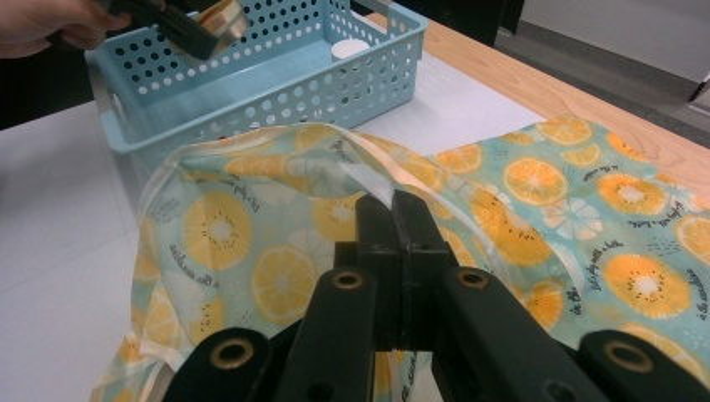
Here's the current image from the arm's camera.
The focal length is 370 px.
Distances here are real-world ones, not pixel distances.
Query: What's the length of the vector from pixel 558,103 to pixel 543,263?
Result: Straight line: 9.6 inches.
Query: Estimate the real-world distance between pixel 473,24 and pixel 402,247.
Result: 59.1 inches
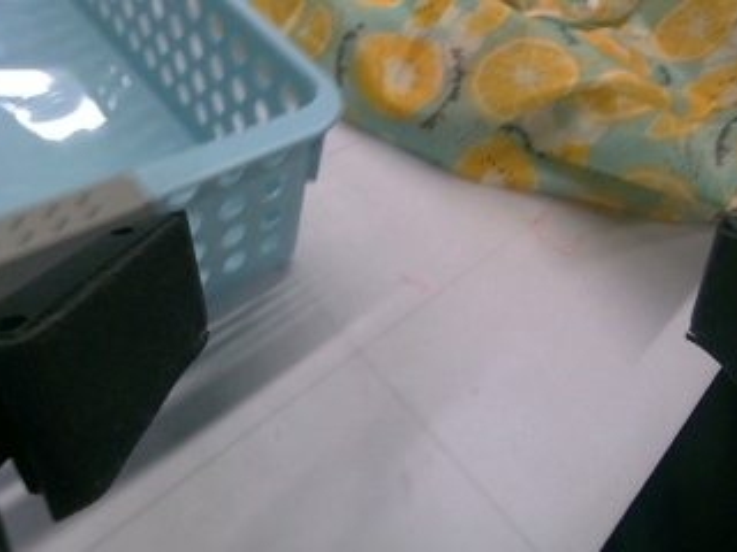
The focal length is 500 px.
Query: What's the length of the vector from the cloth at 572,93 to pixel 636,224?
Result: Straight line: 3.4 inches.
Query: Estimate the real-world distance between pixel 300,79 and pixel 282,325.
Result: 3.6 inches
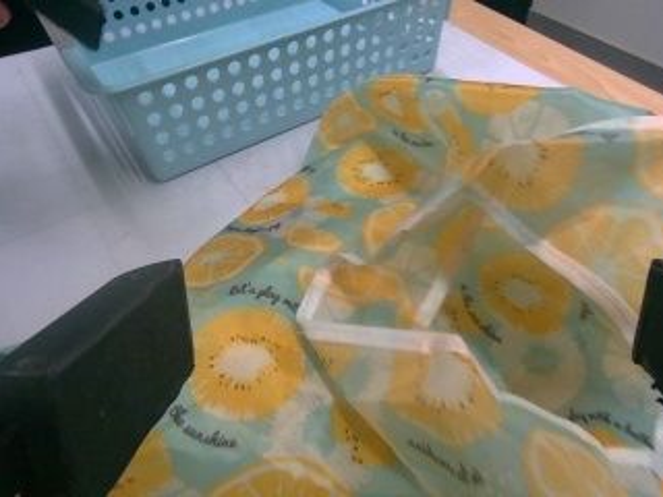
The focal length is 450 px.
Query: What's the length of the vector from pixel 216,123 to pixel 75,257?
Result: Straight line: 5.0 inches.
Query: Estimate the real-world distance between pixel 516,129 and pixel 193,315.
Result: 6.1 inches
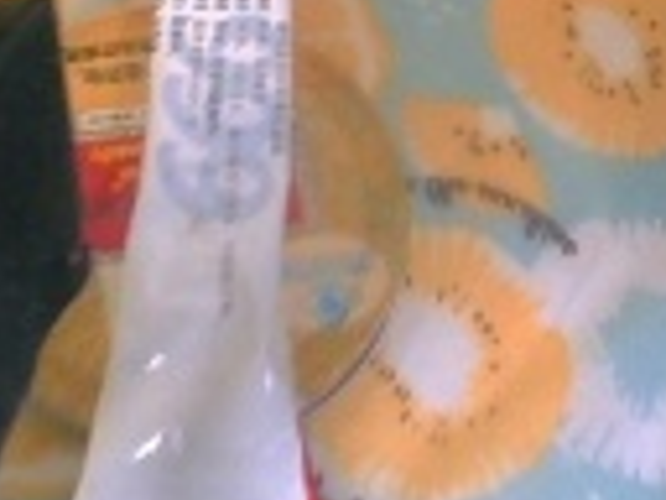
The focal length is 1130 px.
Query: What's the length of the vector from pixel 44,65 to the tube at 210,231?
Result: Straight line: 1.9 inches.
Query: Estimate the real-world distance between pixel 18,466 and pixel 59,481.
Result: 0.3 inches
